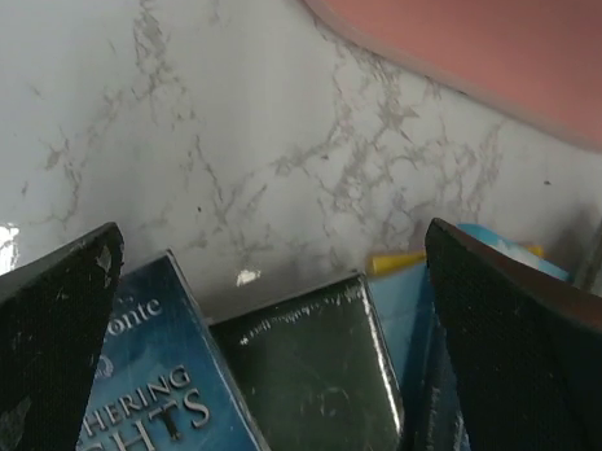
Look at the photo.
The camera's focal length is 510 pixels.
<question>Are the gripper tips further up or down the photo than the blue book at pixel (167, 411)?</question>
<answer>up</answer>
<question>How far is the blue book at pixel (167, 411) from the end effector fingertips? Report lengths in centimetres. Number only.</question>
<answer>15.0</answer>
